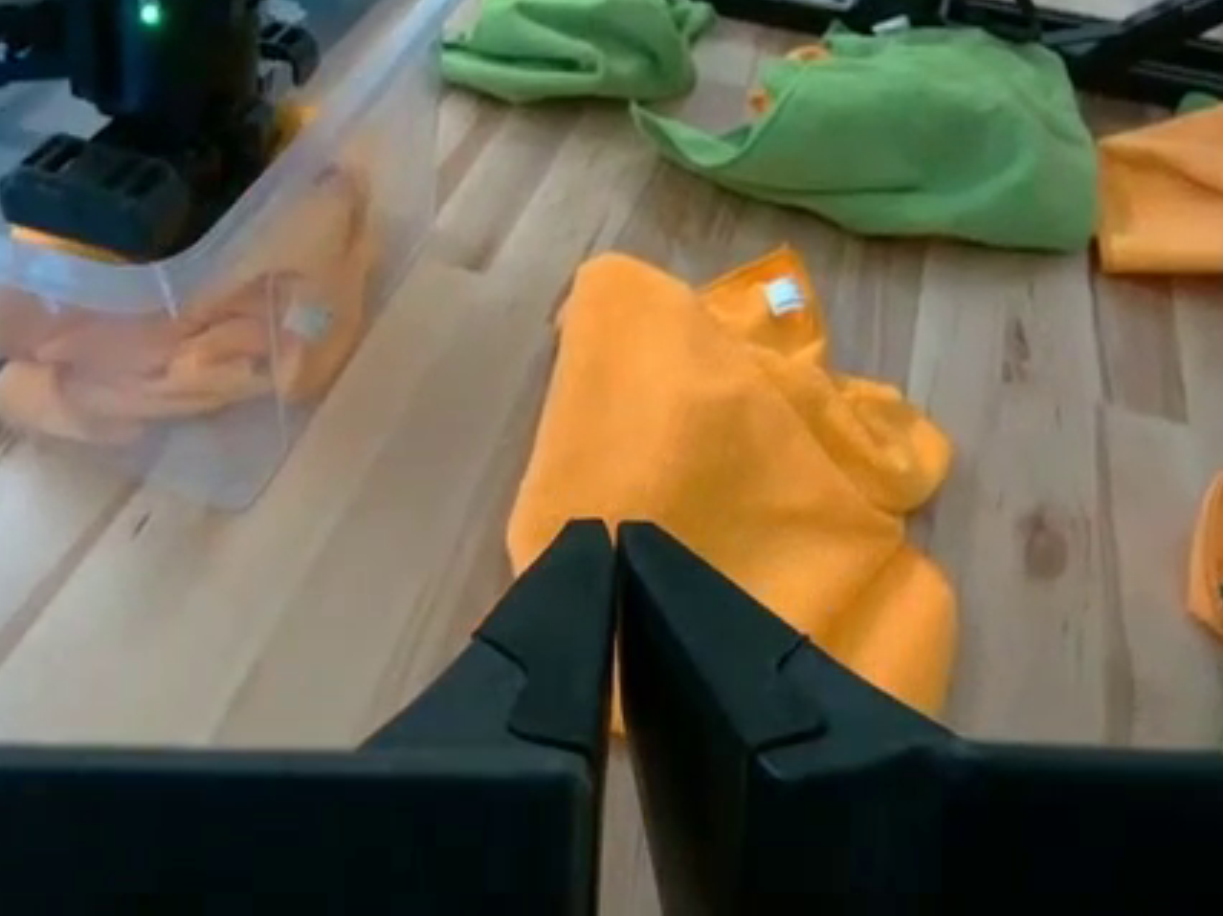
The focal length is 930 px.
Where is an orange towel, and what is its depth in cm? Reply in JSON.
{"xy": [704, 437], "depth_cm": 38.5}
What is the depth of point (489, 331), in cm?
47.1
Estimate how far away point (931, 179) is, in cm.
51.4
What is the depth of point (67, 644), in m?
0.355
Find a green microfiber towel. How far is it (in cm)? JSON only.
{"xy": [589, 27], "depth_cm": 58.2}
